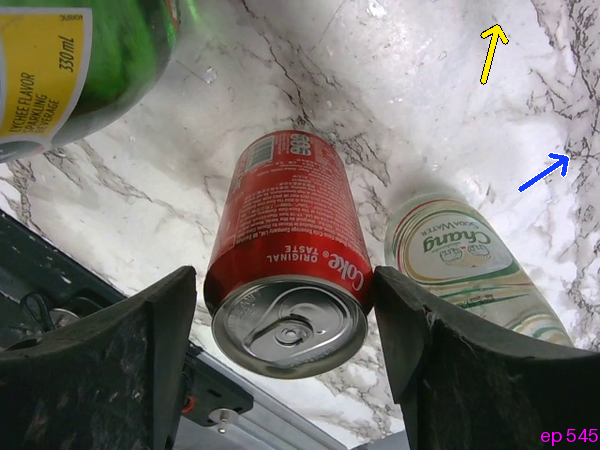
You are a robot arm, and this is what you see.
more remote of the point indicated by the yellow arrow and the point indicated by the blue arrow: The point indicated by the blue arrow
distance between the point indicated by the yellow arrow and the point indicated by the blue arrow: 9.5 centimeters
